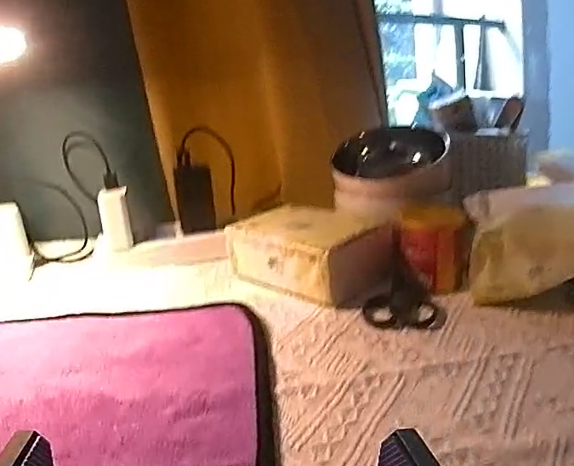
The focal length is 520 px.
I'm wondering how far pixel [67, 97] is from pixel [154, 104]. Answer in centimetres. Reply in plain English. The distance separating pixel [154, 104] and pixel [67, 97] is roughly 10 cm.
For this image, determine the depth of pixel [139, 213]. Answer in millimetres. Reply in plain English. In this image, the depth of pixel [139, 213] is roughly 607 mm.
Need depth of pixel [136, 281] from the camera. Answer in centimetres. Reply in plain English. The camera sees pixel [136, 281] at a depth of 50 cm.
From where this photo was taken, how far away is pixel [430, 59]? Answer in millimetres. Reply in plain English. The range from the camera to pixel [430, 59] is 2437 mm.
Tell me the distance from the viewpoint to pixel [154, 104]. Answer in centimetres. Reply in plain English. The z-distance from the camera to pixel [154, 104] is 58 cm.
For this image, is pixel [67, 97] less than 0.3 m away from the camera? no
